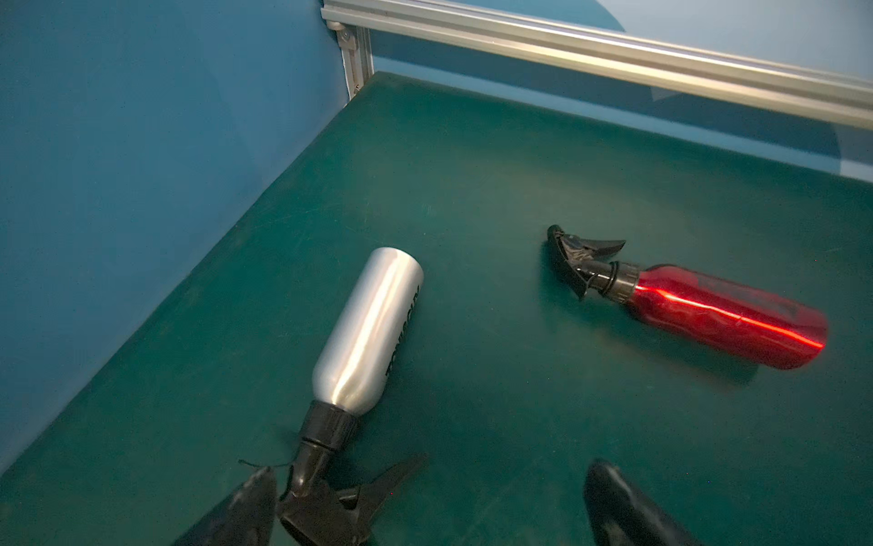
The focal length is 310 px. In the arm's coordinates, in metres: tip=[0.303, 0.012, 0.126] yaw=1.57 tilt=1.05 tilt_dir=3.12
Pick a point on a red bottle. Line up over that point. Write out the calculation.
Red bottle: at (741, 319)
Spot straight below the gripper: (419, 499)
Gap right in the picture ≈ 0.222 m
Gap up in the picture ≈ 0.097 m
Picture right, in the arm's axes = (cos(yaw), sin(yaw)) = (cos(1.57), sin(1.57)) = (0.001, 1.000)
Picture up, in the arm's axes = (-sin(yaw), cos(yaw)) = (-1.000, 0.001)
Move = gap right × picture right + gap up × picture up = 0.222 × (0.001, 1.000) + 0.097 × (-1.000, 0.001) = (-0.097, 0.222) m
Goal = tip + move = (0.303, 0.012) + (-0.097, 0.222) = (0.206, 0.234) m
Length of the move = √((-0.097)² + 0.222²) = 0.242 m
Lined up before moving (within 0.02 m)? 0.242 ≥ 0.02, so no
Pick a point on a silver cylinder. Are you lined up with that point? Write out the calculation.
Silver cylinder: at (350, 374)
Spot straight below the gripper: (419, 499)
Gap right in the picture ≈ -0.044 m
Gap up in the picture ≈ 0.059 m
Picture right, in the arm's axes = (cos(yaw), sin(yaw)) = (cos(1.57), sin(1.57)) = (0.001, 1.000)
Picture up, in the arm's axes = (-sin(yaw), cos(yaw)) = (-1.000, 0.001)
Move = gap right × picture right + gap up × picture up = -0.044 × (0.001, 1.000) + 0.059 × (-1.000, 0.001) = (-0.059, -0.044) m
Goal = tip + move = (0.303, 0.012) + (-0.059, -0.044) = (0.244, -0.032) m
Length of the move = √((-0.059)² + (-0.044)²) = 0.074 m
Lined up (within 0.02 m)? 0.074 ≥ 0.02, so no
